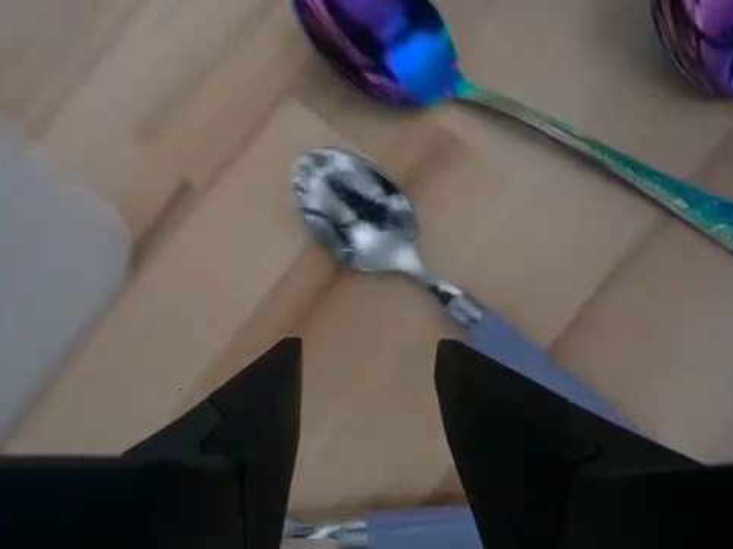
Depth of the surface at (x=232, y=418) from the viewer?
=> Somewhere near 6.7 cm.
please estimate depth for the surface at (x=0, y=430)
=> Approximately 17.9 cm.
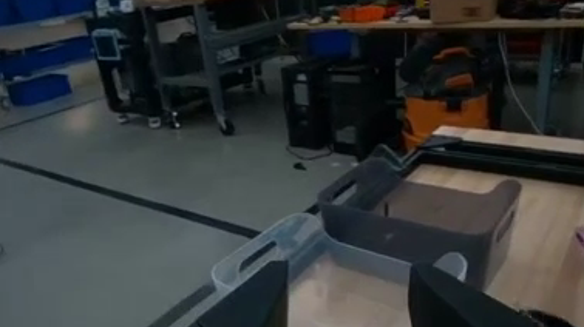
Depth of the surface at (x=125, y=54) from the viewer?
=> Somewhere near 413.3 cm.
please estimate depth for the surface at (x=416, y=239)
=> Approximately 48.9 cm.
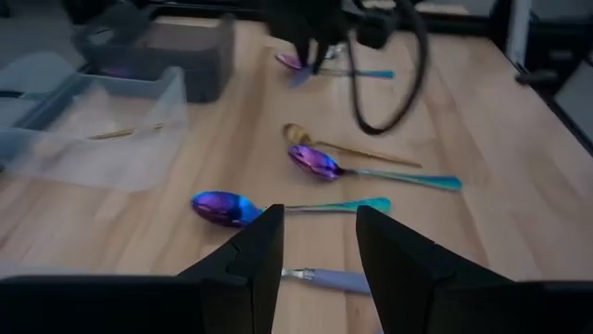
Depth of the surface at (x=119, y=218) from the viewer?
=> Somewhere near 30.2 cm.
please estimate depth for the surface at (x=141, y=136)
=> Approximately 29.3 cm.
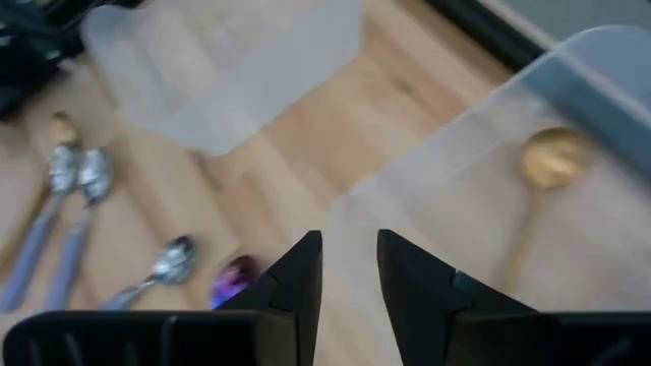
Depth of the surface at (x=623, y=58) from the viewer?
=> Somewhere near 17.1 cm.
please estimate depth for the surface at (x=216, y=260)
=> Approximately 26.9 cm.
